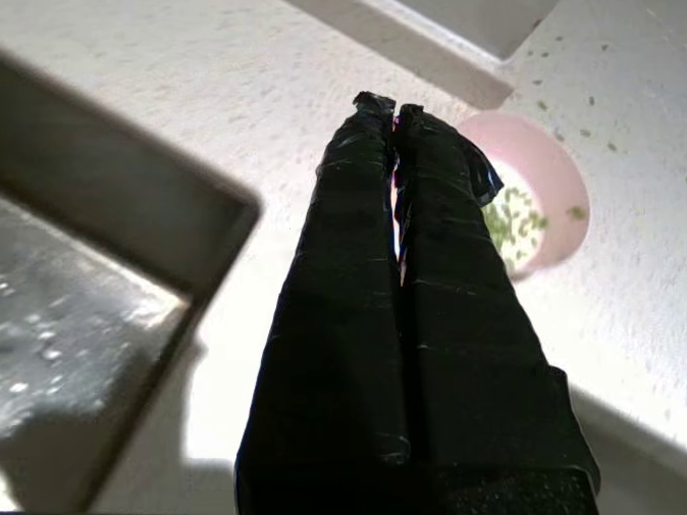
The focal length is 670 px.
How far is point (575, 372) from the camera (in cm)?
45.3
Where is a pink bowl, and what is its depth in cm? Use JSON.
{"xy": [511, 138], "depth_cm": 51.0}
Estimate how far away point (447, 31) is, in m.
0.502
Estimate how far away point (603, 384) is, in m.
0.457
